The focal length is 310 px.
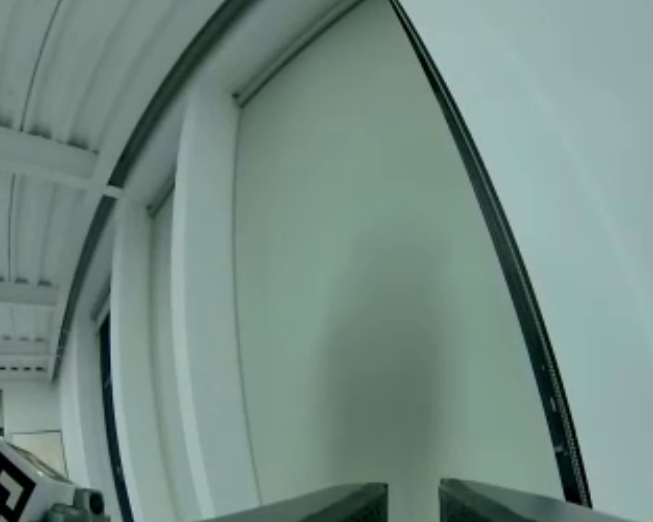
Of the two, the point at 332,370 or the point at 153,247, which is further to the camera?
the point at 153,247

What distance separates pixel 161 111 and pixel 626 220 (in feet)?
6.469

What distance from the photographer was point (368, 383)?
0.564 m

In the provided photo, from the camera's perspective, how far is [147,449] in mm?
1279

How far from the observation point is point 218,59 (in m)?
1.239

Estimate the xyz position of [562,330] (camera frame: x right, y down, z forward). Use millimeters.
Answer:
(232, 62, 251)

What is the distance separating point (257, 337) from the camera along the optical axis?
2.813ft

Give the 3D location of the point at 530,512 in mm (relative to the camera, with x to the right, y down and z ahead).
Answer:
(51, 65, 54)

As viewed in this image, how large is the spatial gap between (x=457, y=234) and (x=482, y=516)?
1.750ft

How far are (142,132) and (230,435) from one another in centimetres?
172.8

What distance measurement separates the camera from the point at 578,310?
0.245 m

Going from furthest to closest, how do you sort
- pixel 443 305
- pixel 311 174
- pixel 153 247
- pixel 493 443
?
pixel 153 247 → pixel 311 174 → pixel 443 305 → pixel 493 443

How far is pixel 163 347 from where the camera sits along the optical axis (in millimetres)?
1427

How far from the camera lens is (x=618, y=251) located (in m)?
0.229

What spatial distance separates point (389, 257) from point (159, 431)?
1.435 meters

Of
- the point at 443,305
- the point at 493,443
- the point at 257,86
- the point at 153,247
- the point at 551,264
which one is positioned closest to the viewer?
the point at 551,264

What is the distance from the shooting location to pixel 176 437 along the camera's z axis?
1.211m

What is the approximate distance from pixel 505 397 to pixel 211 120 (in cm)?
133.8

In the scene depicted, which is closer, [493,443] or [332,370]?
[493,443]

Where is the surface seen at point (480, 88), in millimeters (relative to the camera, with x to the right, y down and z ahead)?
(196, -247, 387)

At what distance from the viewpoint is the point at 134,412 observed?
1344 mm

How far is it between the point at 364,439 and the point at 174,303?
64.5cm

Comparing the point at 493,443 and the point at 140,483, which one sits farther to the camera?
the point at 140,483
